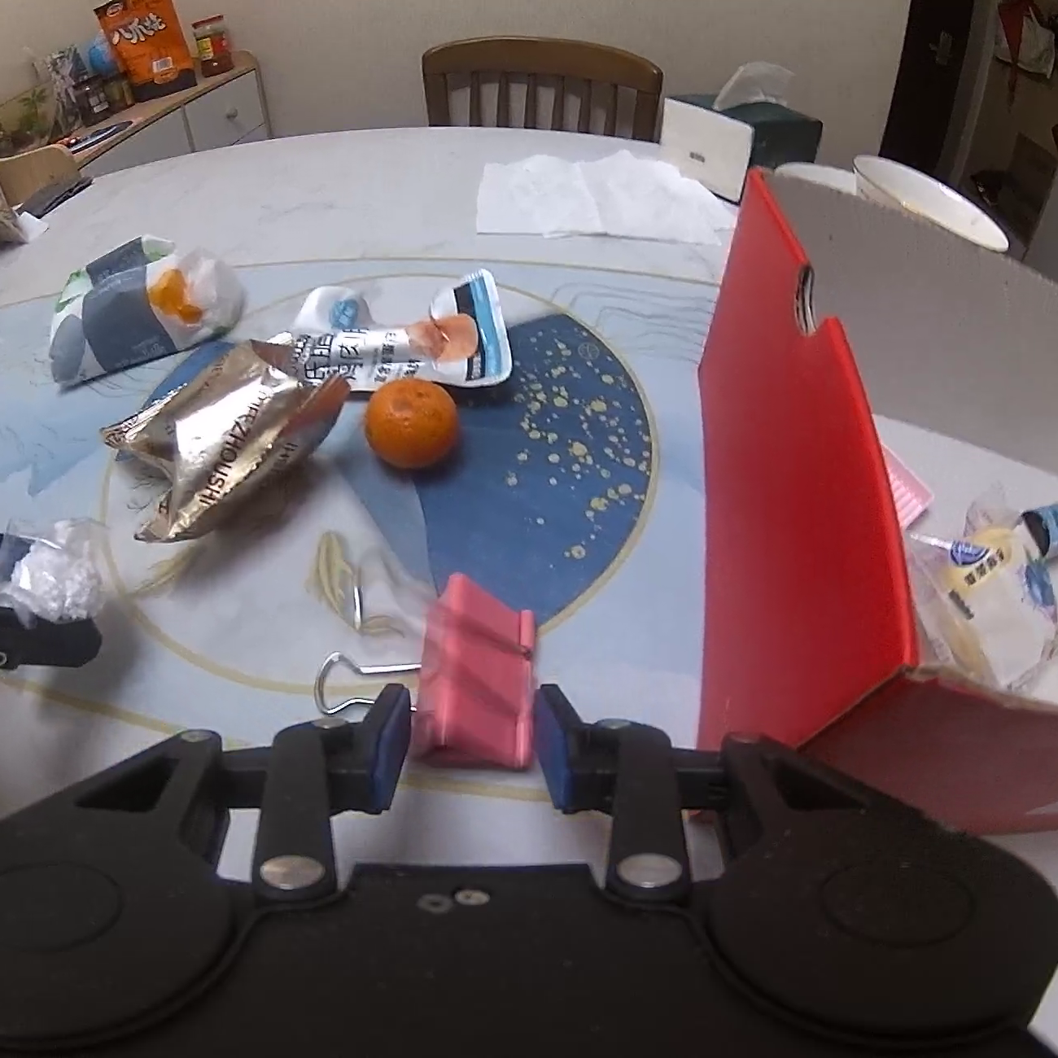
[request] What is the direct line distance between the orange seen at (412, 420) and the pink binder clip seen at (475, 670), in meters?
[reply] 0.102 meters
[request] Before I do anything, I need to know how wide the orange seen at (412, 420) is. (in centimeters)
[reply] 3.4 centimeters
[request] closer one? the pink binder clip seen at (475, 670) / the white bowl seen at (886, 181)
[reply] the pink binder clip
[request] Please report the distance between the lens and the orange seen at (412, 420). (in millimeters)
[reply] 215 millimeters
